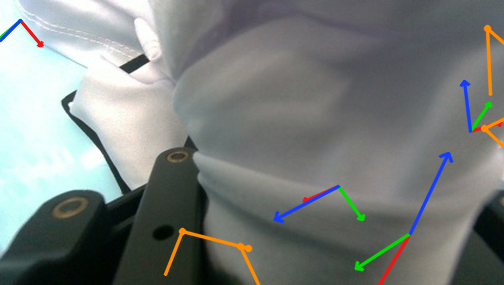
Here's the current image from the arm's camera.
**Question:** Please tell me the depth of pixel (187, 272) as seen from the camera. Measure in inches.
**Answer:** Pixel (187, 272) sits about 1.8 in away.

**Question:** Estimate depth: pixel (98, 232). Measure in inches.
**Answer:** Pixel (98, 232) sits about 2.3 in away.

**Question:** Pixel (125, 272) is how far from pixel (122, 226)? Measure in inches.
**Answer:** It's about 0.9 in.

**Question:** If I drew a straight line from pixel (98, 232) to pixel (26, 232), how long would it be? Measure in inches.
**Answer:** Approximately 0.5 in.

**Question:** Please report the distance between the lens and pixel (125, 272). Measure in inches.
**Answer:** About 1.8 in.

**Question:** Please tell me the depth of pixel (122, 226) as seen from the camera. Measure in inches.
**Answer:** That's 2.6 in.

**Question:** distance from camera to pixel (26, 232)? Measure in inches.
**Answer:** 2.1 in, roughly.

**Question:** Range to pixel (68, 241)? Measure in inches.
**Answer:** Approximately 2.0 in.

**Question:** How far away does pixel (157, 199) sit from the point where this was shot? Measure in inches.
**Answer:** Estimated at 2.5 in.

